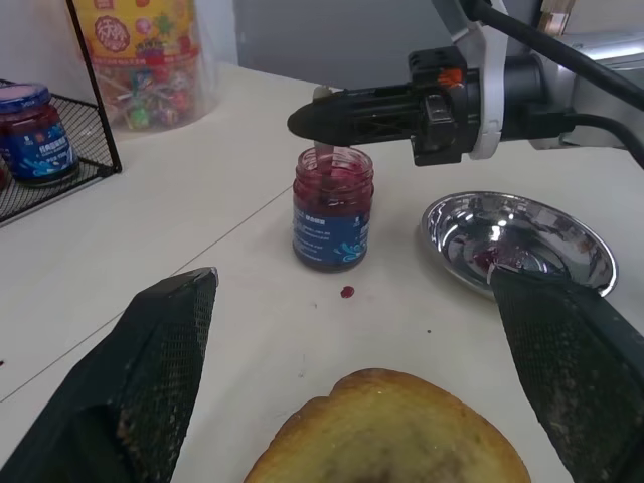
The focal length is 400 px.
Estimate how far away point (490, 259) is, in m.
0.320
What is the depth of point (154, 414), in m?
0.064
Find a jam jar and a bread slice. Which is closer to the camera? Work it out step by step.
Jam jar: pixel (334, 180), depth ~ 26.4 cm
Bread slice: pixel (385, 427), depth ~ 18.8 cm
Compare the depths: 18.8 < 26.4
Closer: bread slice
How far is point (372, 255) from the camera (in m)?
0.324
